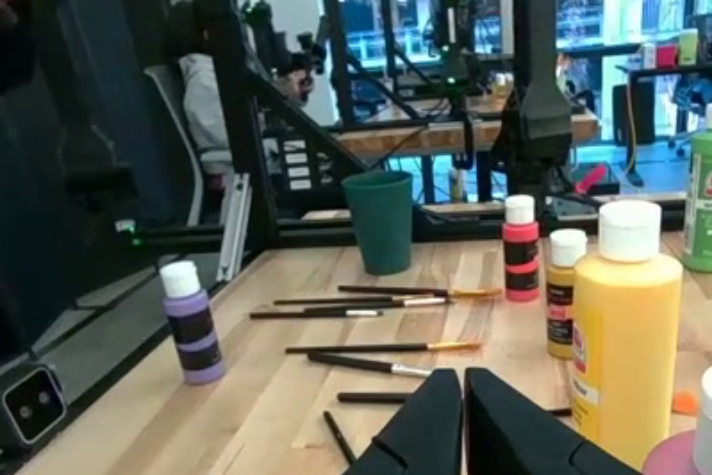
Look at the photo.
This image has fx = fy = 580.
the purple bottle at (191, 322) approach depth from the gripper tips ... 33cm
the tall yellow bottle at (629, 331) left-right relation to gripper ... Right
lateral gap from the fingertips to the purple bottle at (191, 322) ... Left: 19cm
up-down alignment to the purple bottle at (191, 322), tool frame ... Down: 12cm
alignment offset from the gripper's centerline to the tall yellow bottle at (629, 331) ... Right: 9cm, then down: 5cm
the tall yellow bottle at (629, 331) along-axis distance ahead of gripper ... 15cm
